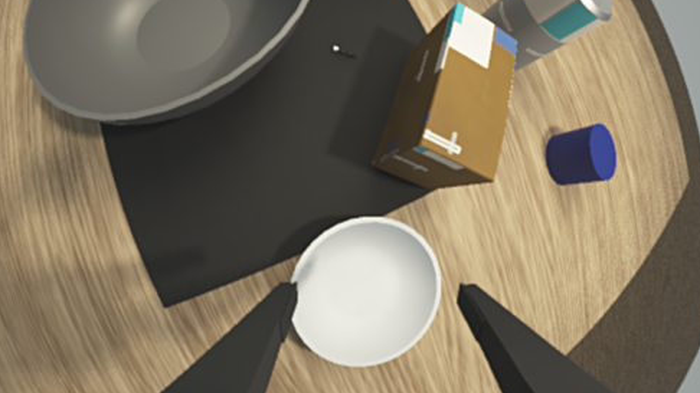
gripper tip distance to the cylinder at <581, 156>: 23 cm.
the can at <552, 6> offset from fingertips: Right 13 cm, up 15 cm and forward 9 cm.
the box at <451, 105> alignment move from the gripper axis: Right 4 cm and up 7 cm.
depth to the bowl at <166, 10>: 20 cm.
